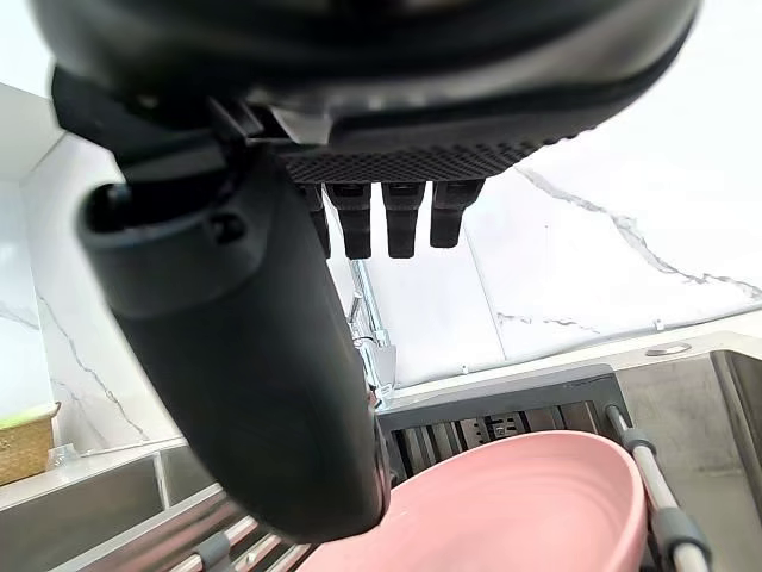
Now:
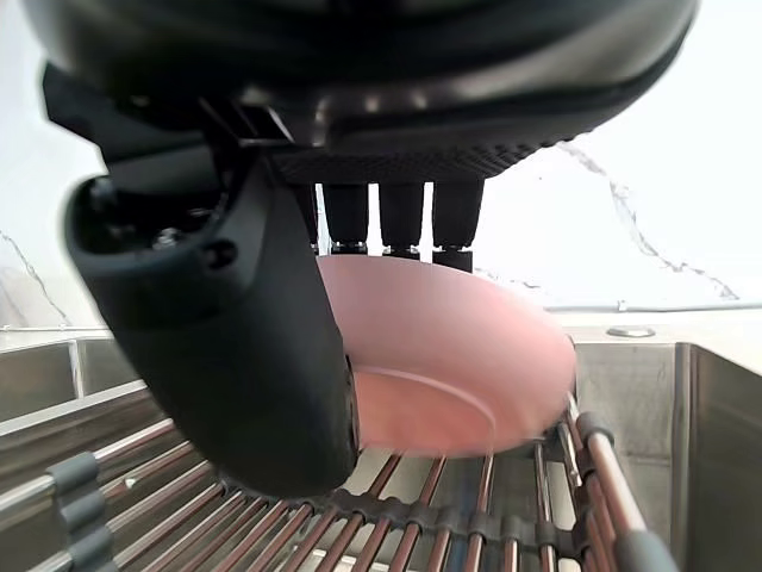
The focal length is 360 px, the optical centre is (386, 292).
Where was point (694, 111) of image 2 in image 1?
[670, 140]
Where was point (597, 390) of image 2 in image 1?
[650, 411]
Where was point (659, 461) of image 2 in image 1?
[731, 472]
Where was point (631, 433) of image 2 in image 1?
[697, 448]
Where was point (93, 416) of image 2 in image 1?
[205, 511]
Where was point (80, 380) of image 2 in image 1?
[165, 491]
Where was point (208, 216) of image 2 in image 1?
on the gripper
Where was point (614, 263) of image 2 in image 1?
[640, 287]
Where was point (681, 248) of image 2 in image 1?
[701, 259]
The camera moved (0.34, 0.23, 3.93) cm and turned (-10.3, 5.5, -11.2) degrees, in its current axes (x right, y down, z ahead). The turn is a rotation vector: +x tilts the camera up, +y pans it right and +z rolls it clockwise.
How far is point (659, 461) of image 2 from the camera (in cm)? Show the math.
Same point in image 1: (731, 472)
Lens distortion: too large to triangulate
Estimated depth ≈ 22.6 cm
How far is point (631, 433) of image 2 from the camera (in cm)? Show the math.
Same point in image 1: (697, 448)
Lens distortion: small
With the camera's turn undone = (697, 448) rotated by (10.3, -5.5, 11.2) degrees = (599, 414)
Shift in x = 599 - 631 = -32 px
Pixels from centre = 599 - 386 = 213 px
Depth = (focal length · move right - pixels from centre · move ahead) / shift = (360 · 0.34 - 213 · 3.93) / (-32) = (122.4 - 837.09) / (-32) = -714.69 / (-32) = 22.3 cm
